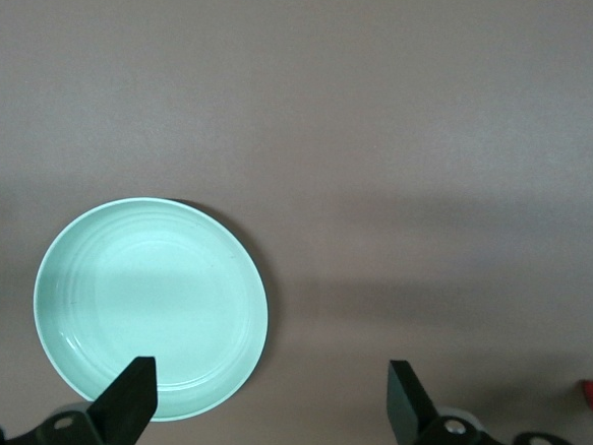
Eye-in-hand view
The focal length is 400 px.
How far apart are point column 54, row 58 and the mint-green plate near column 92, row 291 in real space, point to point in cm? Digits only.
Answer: 20.0
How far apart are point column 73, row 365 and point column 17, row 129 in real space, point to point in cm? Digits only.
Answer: 21.1
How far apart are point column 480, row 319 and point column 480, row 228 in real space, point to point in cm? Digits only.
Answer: 8.5
